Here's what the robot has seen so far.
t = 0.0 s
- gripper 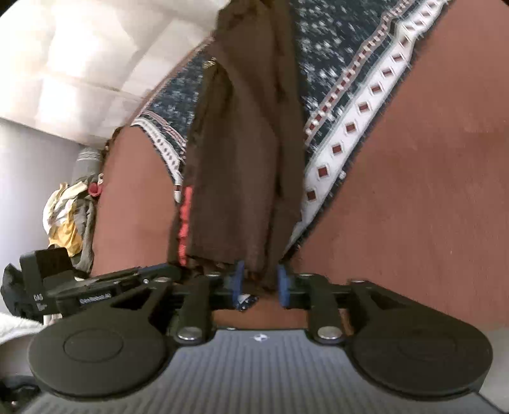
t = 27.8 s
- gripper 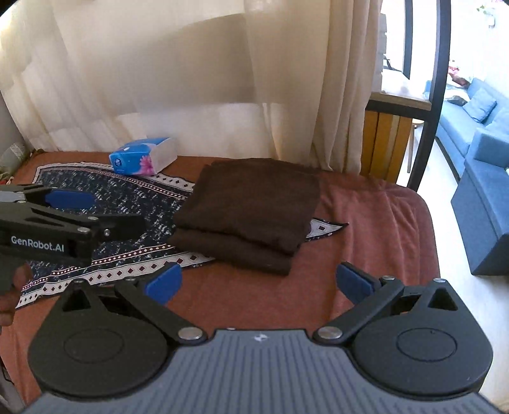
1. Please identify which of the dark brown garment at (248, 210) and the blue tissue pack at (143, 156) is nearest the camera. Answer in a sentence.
From the camera's viewpoint, the closer of the dark brown garment at (248, 210) and the blue tissue pack at (143, 156) is the dark brown garment.
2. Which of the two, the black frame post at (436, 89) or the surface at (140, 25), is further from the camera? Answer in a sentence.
Of the black frame post at (436, 89) and the surface at (140, 25), the one sitting further away is the surface at (140, 25).
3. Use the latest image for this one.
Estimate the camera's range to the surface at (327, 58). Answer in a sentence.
Relative to the camera, the surface at (327, 58) sits at a depth of 24.9 cm.
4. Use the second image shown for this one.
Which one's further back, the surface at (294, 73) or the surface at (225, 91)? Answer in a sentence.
Comparing the surface at (294, 73) with the surface at (225, 91), the object at greater depth is the surface at (225, 91).
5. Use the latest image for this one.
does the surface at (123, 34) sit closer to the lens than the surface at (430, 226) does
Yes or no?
no
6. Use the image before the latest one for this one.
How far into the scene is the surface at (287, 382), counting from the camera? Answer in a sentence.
Relative to the camera, the surface at (287, 382) sits at a depth of 4.0 cm.
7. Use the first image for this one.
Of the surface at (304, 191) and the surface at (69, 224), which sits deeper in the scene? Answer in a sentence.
Given the surface at (304, 191) and the surface at (69, 224), the farther one from the lens is the surface at (69, 224).
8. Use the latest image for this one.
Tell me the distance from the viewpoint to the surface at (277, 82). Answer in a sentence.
From the lens, the surface at (277, 82) is about 31.4 cm away.
